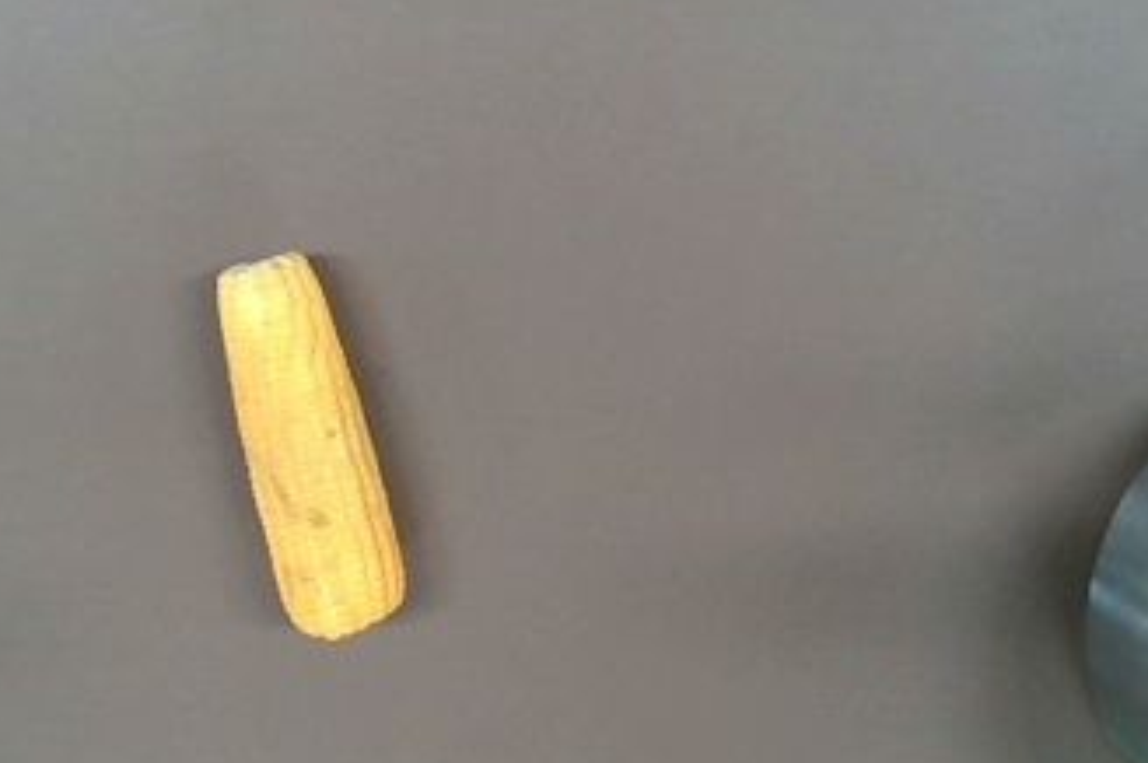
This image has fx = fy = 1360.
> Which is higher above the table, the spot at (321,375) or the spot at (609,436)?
It's the spot at (321,375).
